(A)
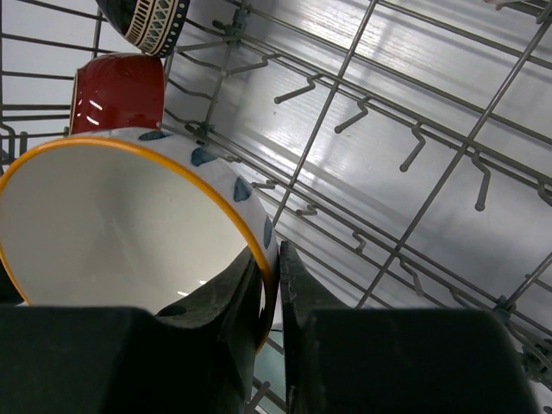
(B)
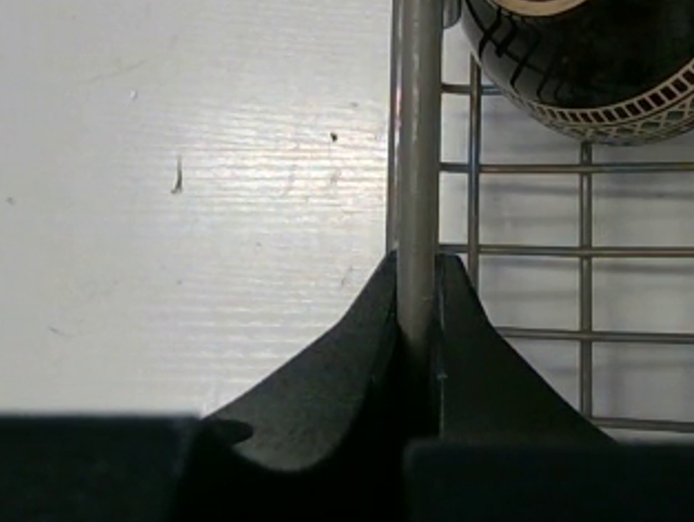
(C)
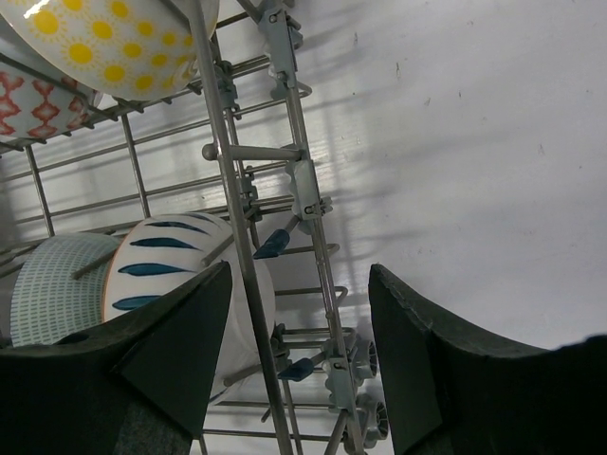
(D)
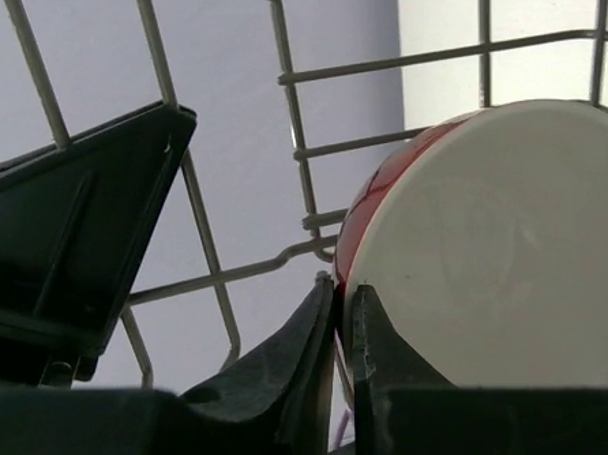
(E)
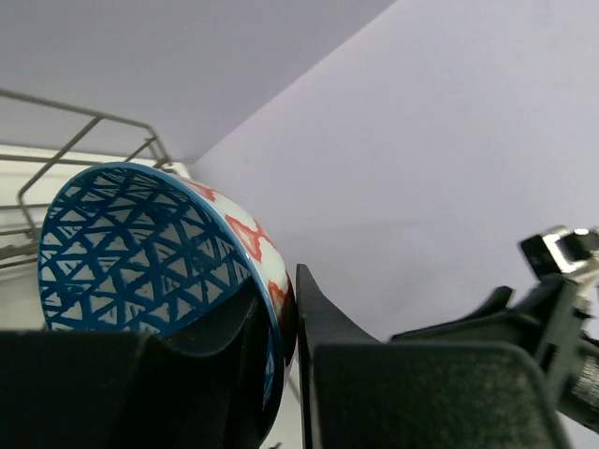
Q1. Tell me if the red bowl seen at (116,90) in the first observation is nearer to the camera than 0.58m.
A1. yep

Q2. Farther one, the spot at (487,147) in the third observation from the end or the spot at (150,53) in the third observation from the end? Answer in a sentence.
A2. That would be the spot at (487,147) in the third observation from the end.

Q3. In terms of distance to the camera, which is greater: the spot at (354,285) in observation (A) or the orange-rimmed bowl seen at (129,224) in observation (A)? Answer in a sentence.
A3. The spot at (354,285) in observation (A) lies farther out.

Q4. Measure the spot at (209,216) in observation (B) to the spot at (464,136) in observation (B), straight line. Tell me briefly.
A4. 0.107m or so.

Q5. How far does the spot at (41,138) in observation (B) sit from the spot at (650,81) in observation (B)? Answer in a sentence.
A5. It's about 0.252m.

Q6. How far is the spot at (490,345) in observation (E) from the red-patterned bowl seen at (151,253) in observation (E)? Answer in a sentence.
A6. The distance is about 0.167m.

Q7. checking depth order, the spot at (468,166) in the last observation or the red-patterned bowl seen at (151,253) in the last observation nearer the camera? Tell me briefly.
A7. The red-patterned bowl seen at (151,253) in the last observation.

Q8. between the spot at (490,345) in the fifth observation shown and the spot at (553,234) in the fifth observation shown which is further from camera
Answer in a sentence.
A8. The farther one is the spot at (553,234) in the fifth observation shown.

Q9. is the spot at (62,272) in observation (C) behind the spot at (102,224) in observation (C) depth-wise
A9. nope

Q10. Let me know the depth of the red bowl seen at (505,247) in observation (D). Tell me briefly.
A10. Looks like 0.166m.

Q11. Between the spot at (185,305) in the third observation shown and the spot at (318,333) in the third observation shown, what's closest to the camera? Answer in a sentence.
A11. It's the spot at (185,305) in the third observation shown.

